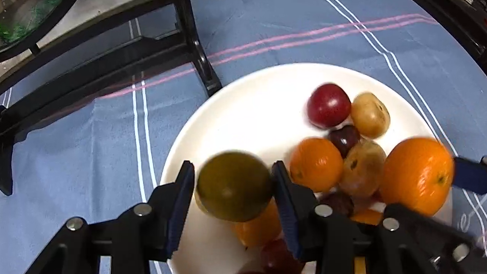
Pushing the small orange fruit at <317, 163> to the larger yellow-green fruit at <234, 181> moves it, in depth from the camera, closer
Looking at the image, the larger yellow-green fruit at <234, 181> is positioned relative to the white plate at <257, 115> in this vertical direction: down.
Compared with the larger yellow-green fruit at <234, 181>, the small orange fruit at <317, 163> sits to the right in the photo.
